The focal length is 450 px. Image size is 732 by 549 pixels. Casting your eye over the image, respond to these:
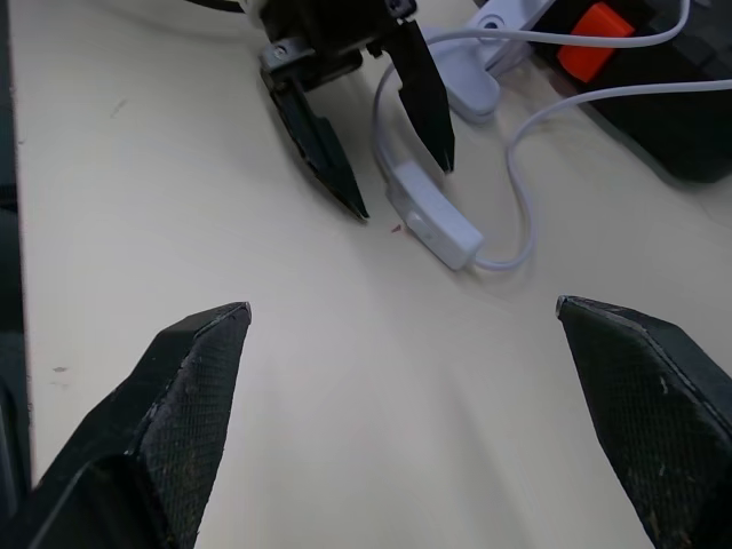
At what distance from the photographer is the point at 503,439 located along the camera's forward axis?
19.9cm

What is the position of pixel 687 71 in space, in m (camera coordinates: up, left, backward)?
(0.128, -0.207, -0.281)

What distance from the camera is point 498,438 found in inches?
7.84

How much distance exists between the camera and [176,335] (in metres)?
0.076

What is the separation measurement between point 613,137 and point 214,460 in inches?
13.78

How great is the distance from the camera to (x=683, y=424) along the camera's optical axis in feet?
0.207

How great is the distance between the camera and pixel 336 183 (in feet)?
0.726

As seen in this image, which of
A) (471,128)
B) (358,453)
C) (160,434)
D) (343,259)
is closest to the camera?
(160,434)

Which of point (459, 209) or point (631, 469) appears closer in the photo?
point (631, 469)

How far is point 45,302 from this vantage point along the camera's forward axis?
181 millimetres

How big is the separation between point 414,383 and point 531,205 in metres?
0.138

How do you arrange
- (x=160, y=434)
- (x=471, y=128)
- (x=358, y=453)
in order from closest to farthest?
(x=160, y=434) → (x=358, y=453) → (x=471, y=128)

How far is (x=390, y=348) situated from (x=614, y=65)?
262mm

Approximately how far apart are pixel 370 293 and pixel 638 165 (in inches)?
9.23

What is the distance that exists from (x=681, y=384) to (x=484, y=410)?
148 mm

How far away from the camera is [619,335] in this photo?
7.8 cm

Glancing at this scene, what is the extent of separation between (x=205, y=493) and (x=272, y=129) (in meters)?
0.206

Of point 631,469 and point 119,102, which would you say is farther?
point 119,102

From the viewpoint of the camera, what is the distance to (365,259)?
0.227 meters

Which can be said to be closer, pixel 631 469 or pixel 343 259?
pixel 631 469

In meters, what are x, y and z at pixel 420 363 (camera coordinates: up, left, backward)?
(-0.041, -0.028, -0.209)

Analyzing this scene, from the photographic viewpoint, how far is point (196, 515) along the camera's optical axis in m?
0.071

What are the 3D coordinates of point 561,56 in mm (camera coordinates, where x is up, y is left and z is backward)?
(160, -148, -329)
